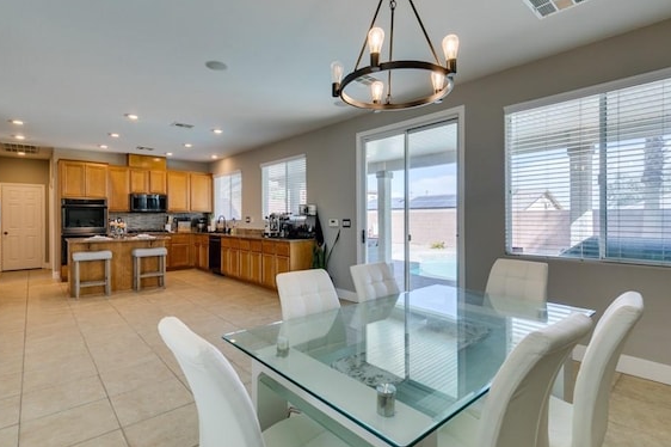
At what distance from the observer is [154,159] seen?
7964 mm

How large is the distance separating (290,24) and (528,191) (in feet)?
8.94

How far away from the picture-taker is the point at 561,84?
316 cm

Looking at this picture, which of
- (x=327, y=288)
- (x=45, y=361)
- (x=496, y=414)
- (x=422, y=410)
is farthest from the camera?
(x=45, y=361)

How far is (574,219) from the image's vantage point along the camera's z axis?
317 centimetres

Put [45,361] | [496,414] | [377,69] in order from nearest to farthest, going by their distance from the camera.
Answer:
[496,414], [377,69], [45,361]

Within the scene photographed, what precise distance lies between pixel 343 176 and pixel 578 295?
327cm

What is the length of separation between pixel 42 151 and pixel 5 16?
20.6 feet

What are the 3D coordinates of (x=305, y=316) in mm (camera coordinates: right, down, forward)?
(-198, 595, 2200)

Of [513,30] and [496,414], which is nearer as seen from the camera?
[496,414]

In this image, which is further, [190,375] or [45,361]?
[45,361]

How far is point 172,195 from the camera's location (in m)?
8.28

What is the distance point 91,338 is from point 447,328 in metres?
3.61

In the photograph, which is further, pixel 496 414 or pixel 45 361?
pixel 45 361

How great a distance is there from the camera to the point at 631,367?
9.50ft

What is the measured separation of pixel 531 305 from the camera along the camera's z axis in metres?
2.46

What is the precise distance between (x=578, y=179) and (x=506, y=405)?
9.63 feet

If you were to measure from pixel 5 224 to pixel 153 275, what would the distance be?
16.4 feet

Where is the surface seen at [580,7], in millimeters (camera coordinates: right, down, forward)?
(1760, -1550, 2436)

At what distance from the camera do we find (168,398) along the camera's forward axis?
244 centimetres

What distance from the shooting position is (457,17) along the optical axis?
2513 mm

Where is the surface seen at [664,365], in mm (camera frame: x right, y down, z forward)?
(2577, 1107, 2747)

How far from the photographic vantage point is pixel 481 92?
367 cm
